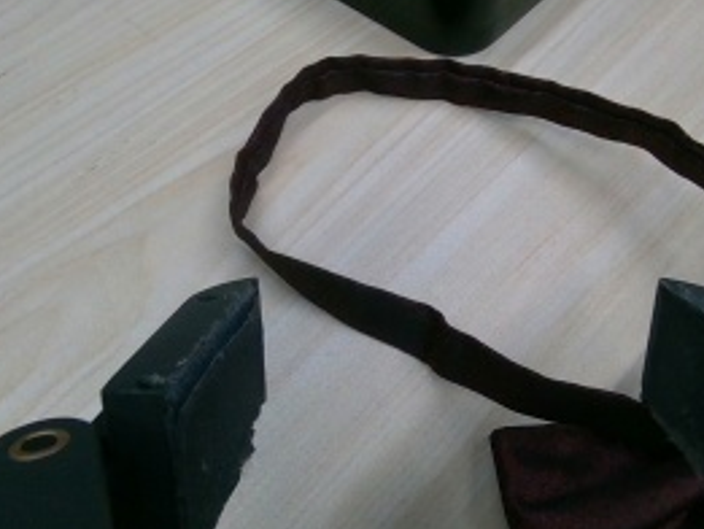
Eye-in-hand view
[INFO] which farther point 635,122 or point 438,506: point 635,122
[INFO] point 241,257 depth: 17 cm
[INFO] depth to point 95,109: 21 cm
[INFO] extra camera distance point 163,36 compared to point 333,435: 8 cm
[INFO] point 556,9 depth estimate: 22 cm
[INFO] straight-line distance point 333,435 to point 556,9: 18 cm
